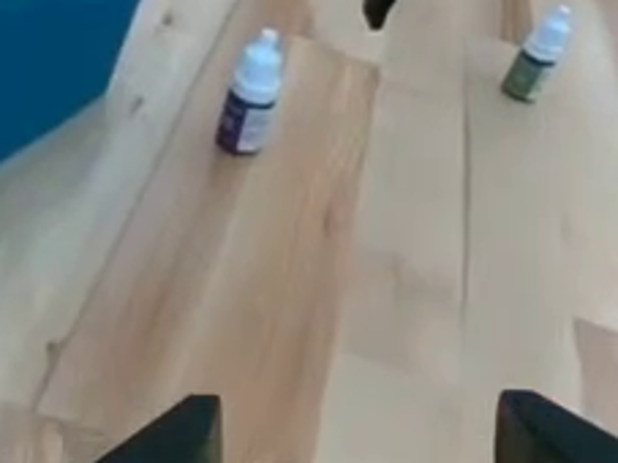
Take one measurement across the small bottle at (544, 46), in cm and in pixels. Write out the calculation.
Actual size ≈ 4.9 cm
Edges: (512, 97), (568, 10)
Size in pixels = √((568 - 512)² + (97 - 10)²) = 103 px
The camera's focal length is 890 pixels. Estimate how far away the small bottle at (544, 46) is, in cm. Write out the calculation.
Depth = focal length · actual size / size in pixels = 890 · 4.9 / 103 = 42.3 cm
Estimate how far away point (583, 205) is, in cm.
39.2
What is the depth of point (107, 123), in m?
0.335
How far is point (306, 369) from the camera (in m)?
0.273
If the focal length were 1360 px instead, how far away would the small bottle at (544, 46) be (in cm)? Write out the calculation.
Depth = focal length · actual size / size in pixels = 1360 · 4.9 / 103 = 64.7 cm
